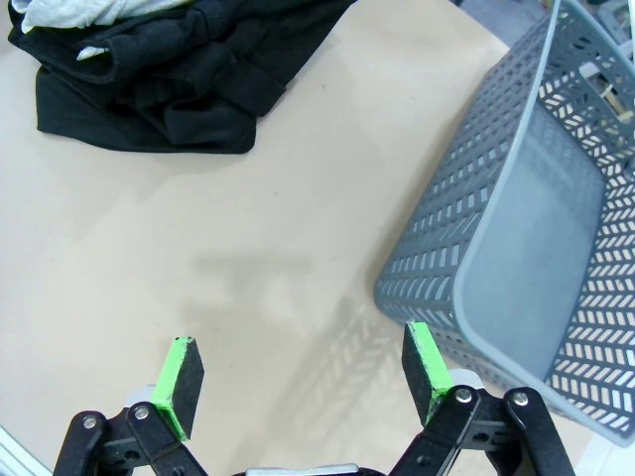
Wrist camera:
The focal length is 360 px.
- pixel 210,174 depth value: 24.8 cm
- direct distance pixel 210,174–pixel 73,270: 12.5 cm
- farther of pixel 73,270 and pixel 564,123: Pixel 564,123
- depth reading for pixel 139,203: 23.6 cm
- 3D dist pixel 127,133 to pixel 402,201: 21.4 cm
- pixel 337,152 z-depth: 26.9 cm
